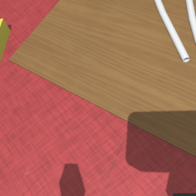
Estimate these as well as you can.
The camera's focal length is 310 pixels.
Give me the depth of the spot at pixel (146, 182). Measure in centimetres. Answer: The depth is 22 cm.
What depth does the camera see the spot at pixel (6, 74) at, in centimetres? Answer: It's 30 cm away.
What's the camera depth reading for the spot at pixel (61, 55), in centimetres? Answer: 29 cm.
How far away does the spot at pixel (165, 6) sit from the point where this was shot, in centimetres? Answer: 30 cm, roughly.
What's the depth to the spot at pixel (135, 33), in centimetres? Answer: Approximately 29 cm.
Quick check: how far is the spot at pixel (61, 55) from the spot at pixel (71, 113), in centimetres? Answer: 6 cm
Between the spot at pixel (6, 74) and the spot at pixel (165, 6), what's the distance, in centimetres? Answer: Approximately 17 cm.
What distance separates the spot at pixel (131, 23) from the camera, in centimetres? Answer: Estimated at 30 cm.
